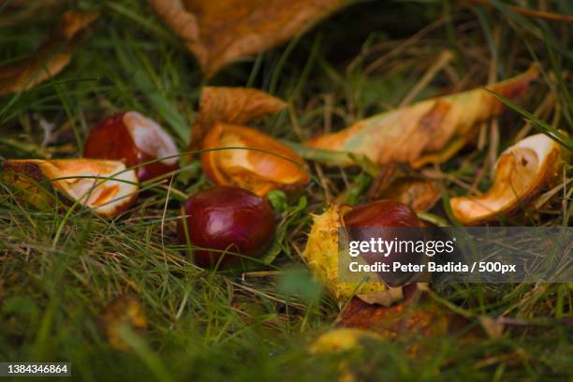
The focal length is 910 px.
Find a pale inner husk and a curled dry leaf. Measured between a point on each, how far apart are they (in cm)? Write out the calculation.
Pale inner husk: at (512, 179), depth ≈ 33.6 cm
Curled dry leaf: at (423, 125), depth ≈ 37.4 cm
Offset in the image plane ≈ 3.5 cm
Depth offset = 37.4 − 33.6 = 3.8 cm
Total distance = √(offset in the image plane² + depth offset²) = √(3.5² + 3.8²) = 5.2 cm
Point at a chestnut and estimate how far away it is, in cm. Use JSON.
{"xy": [227, 225], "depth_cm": 30.9}
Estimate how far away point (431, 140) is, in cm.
37.2
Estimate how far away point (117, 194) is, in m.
0.327
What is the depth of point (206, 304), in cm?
28.8
